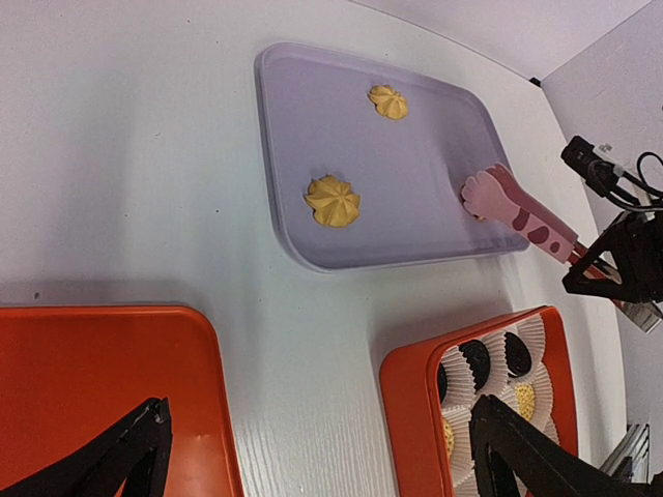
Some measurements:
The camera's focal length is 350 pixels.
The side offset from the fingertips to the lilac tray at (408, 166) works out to eighty-two millimetres right.
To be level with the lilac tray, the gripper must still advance two hundred sixty-two millimetres.
